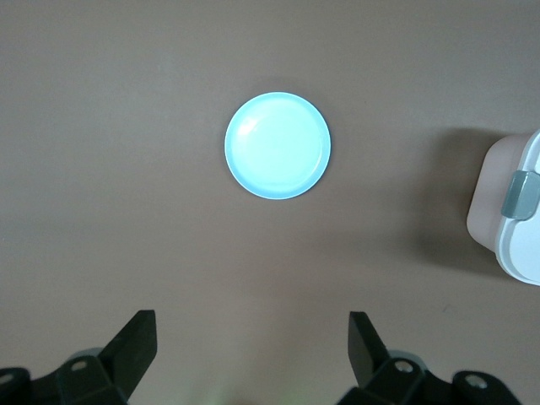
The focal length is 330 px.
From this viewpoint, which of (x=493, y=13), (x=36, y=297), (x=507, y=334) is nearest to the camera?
(x=493, y=13)

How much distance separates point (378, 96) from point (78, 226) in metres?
0.615

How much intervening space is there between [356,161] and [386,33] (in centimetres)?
21.9

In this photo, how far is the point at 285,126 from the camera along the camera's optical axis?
1.890ft

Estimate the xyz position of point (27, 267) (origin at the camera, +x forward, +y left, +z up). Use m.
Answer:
(0.658, 0.498, -0.124)

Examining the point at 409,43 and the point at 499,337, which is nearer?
the point at 409,43

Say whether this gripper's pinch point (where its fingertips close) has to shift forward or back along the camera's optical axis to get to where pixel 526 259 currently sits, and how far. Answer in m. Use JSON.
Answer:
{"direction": "forward", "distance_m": 0.283}

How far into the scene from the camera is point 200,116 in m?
0.588

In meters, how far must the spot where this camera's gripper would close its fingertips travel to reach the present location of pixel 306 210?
0.453

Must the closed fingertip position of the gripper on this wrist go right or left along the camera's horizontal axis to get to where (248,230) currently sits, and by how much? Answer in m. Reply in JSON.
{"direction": "left", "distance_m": 0.035}

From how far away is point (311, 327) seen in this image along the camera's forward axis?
0.648m

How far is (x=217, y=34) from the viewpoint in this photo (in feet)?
1.845

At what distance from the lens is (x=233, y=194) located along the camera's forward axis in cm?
61.0

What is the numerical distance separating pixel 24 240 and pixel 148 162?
12.15 inches

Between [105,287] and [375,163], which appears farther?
[105,287]

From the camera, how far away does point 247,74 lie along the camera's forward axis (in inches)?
22.49

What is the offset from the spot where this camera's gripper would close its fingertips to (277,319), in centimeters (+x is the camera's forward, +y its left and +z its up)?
(48.5, -1.9, -16.3)

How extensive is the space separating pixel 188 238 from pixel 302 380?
1.230ft

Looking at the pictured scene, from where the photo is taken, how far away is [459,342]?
0.637 meters

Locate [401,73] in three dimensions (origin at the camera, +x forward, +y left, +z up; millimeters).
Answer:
(557, -220, 227)

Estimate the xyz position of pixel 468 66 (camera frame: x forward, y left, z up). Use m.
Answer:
(0.548, -0.332, 0.237)

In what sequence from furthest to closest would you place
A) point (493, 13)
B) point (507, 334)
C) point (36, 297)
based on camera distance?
1. point (36, 297)
2. point (507, 334)
3. point (493, 13)

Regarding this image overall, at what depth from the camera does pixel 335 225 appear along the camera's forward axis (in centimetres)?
61.0

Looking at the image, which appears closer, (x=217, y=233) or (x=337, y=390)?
(x=217, y=233)

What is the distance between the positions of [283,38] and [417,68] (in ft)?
0.771

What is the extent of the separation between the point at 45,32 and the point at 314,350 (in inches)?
30.61

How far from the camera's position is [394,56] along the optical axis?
0.553 m
